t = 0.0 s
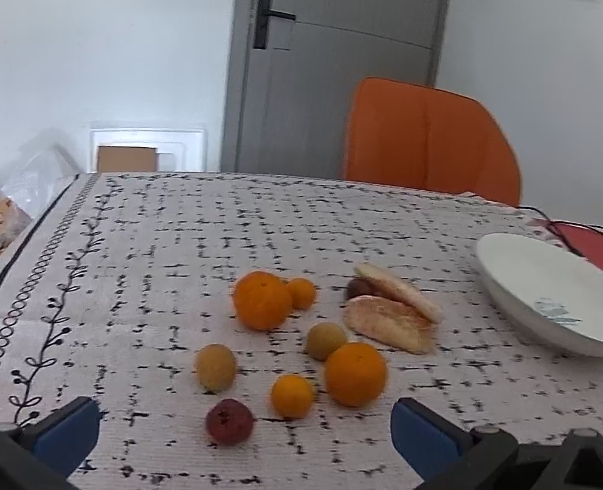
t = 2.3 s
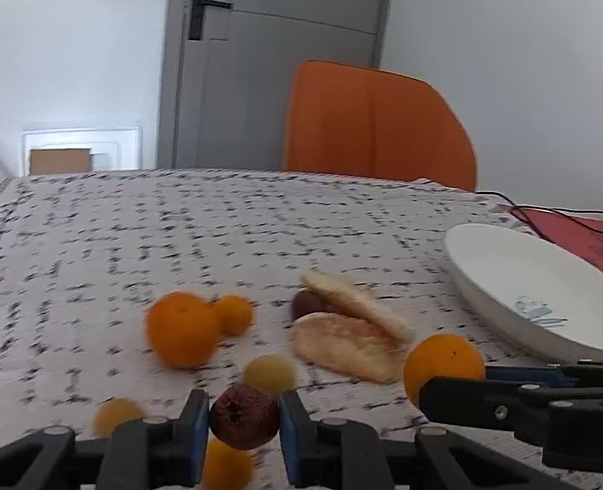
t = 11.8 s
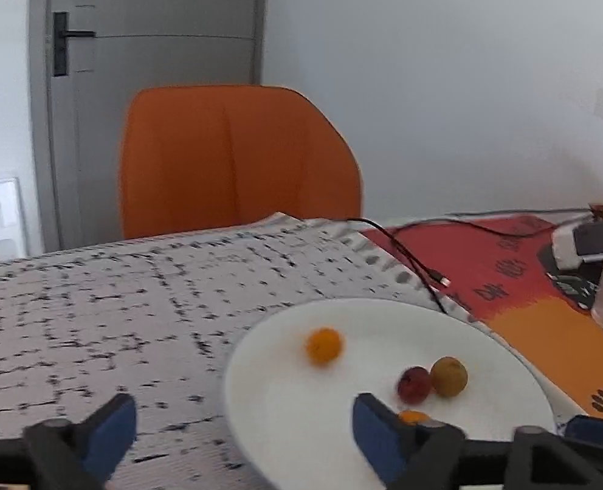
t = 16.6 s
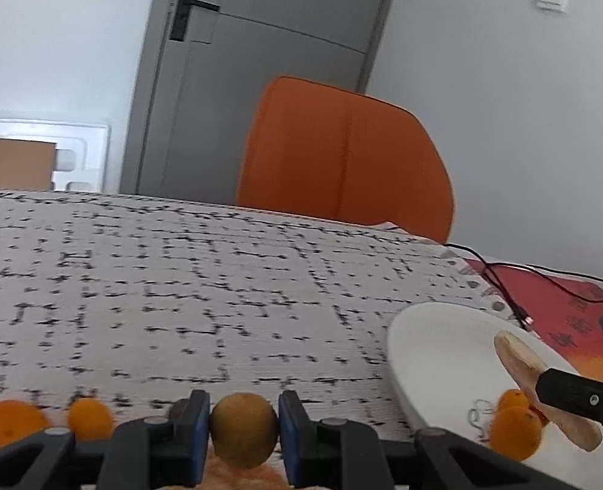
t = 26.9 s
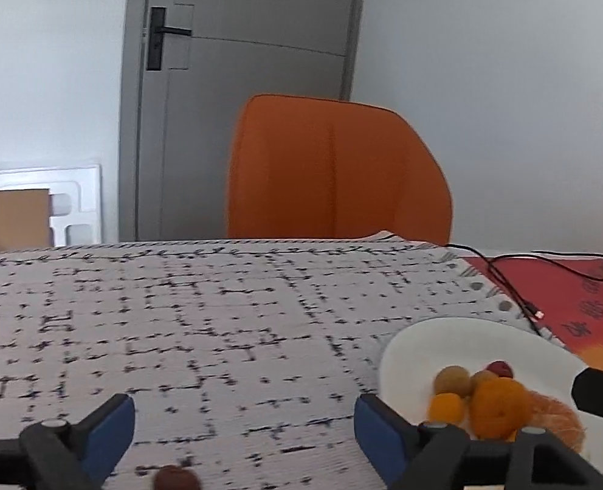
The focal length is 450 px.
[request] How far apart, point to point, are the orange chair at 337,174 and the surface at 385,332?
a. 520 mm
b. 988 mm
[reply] a.
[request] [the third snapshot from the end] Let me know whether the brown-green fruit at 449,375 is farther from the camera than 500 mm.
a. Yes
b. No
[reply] b.
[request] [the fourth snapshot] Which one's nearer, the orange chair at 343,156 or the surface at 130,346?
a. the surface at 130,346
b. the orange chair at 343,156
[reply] a.
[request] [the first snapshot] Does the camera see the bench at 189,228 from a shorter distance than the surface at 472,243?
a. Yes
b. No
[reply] a.
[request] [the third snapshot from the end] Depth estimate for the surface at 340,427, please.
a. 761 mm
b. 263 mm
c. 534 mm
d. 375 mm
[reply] b.
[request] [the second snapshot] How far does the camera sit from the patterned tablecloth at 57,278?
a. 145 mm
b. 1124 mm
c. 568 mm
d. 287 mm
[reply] d.
